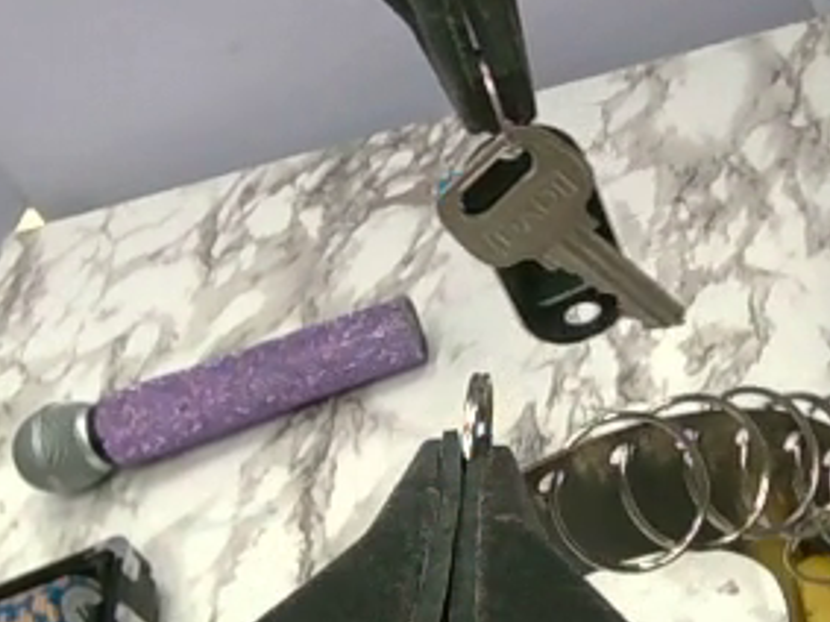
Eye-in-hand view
If a robot mixed up left and right and fetched what it thought was the right one of the silver key @ [541, 221] and the purple microphone in this image, which would it bring, the purple microphone or the silver key @ [541, 221]? the purple microphone
First claim: the silver key @ [541, 221] is closer to the camera than the purple microphone. Second claim: the purple microphone is closer to the camera than the silver key @ [541, 221]. Which should be accepted, the first claim or the second claim? the first claim
If the hand sits mid-frame, which side of it, left or right, has more room to spare because of the silver key @ [541, 221]? left
Looking from the bottom of the picture upward, is the purple microphone seen earlier than the silver key @ [541, 221]? yes
